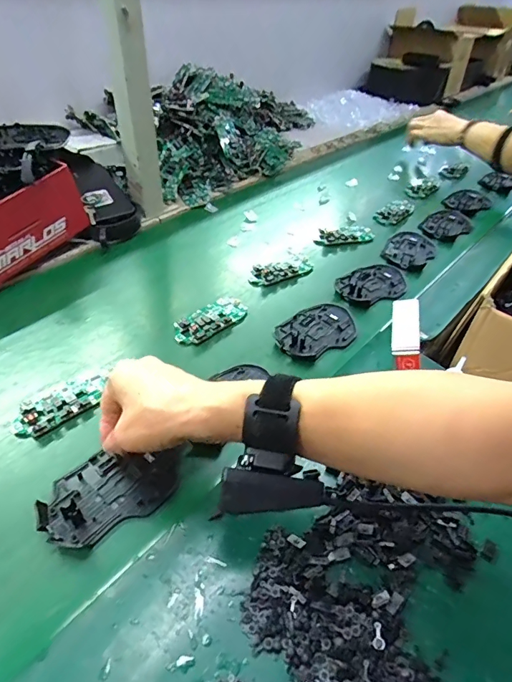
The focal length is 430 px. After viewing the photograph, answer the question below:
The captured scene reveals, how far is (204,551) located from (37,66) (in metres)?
0.864

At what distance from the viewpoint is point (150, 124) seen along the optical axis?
24.47 inches

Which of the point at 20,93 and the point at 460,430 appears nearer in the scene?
the point at 460,430

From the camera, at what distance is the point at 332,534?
32.7cm

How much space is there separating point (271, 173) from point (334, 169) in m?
0.138

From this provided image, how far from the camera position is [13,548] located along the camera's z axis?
1.131 ft

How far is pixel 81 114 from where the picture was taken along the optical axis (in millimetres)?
785

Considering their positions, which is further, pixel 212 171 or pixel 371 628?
pixel 212 171

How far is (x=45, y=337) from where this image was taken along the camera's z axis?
485 millimetres

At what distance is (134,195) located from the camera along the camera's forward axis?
679 millimetres

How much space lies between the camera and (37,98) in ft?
2.507

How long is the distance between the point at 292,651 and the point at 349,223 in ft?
2.108

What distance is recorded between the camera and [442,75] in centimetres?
162.5

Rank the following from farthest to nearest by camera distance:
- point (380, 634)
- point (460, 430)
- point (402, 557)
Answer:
point (402, 557)
point (380, 634)
point (460, 430)

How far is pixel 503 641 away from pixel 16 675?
31.2 centimetres

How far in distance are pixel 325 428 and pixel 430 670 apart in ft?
0.553

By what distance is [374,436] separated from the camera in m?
0.263

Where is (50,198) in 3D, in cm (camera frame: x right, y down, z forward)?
(-26.8, -18.7, 56.2)

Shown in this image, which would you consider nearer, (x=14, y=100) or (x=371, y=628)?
(x=371, y=628)

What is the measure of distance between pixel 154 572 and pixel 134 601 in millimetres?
20

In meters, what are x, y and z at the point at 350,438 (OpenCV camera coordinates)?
(0.059, 0.061, 0.268)

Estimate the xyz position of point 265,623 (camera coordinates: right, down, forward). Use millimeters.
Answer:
(6, 186, 284)

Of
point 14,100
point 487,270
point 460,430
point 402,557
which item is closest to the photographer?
point 460,430
